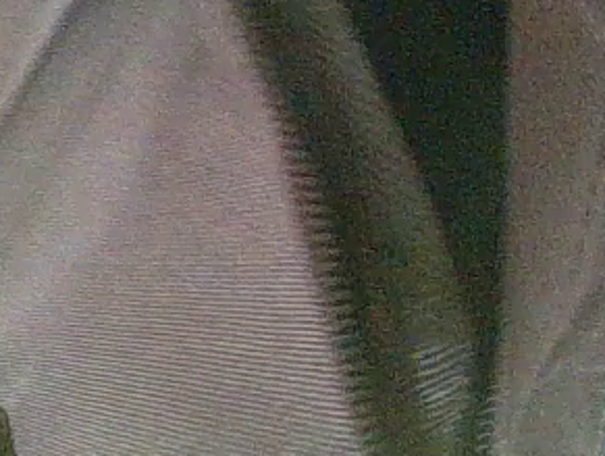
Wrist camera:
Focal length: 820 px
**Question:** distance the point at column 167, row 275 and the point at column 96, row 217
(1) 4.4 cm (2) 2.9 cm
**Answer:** (2) 2.9 cm

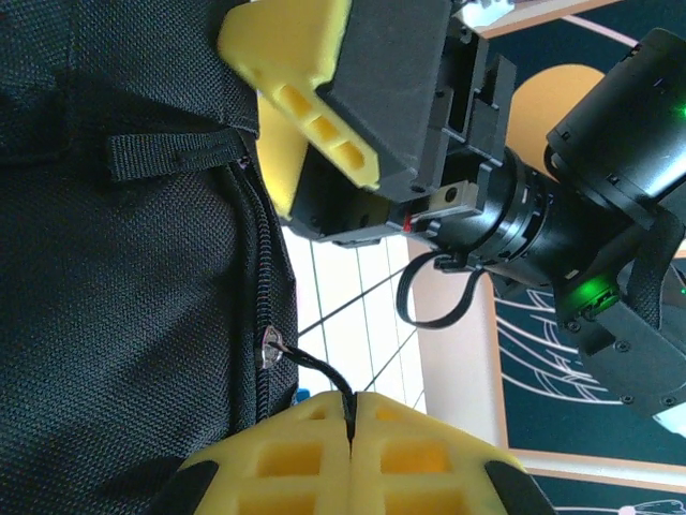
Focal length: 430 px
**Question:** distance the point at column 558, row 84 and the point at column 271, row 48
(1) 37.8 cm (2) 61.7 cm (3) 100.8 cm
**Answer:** (2) 61.7 cm

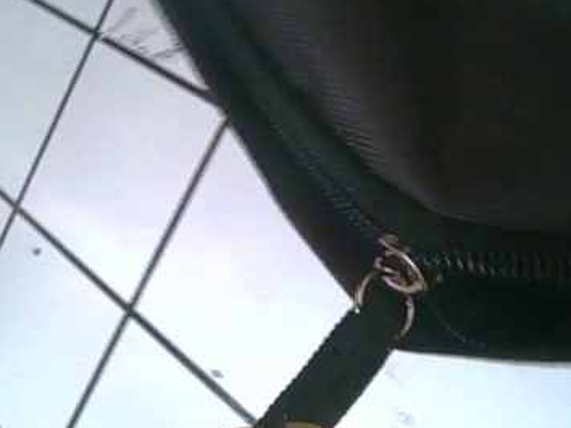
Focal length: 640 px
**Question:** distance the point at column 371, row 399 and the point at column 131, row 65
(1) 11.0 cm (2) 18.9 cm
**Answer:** (2) 18.9 cm

